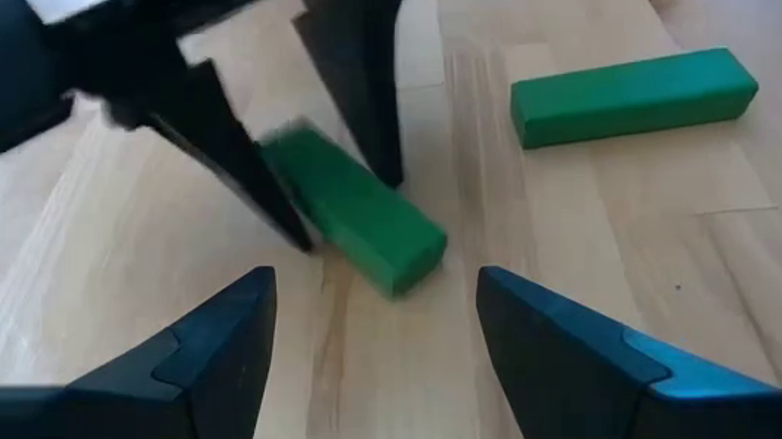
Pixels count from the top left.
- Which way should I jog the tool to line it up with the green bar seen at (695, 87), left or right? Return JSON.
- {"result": "right"}
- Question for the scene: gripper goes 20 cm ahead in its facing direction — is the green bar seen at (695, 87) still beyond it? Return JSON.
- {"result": false}
